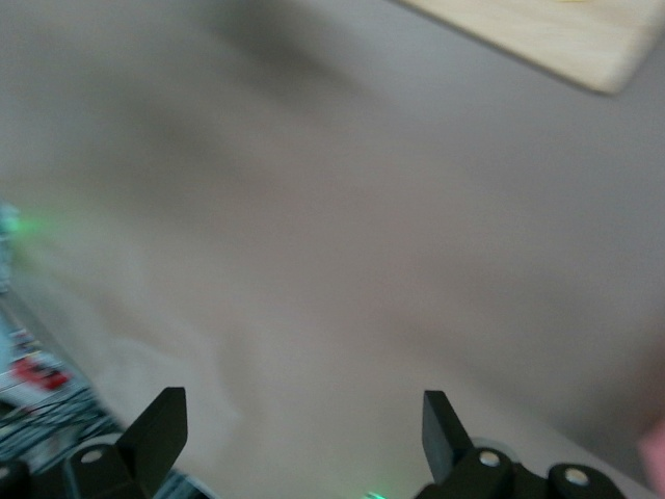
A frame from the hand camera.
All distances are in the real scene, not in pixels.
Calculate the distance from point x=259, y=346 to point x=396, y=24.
About 0.481 m.
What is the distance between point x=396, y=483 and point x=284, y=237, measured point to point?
The distance is about 0.410 m.
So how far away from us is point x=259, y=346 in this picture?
About 0.631 m from the camera.
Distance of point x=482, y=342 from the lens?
The camera is 0.502 m from point x=482, y=342.
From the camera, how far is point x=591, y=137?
Estimated at 0.406 m.
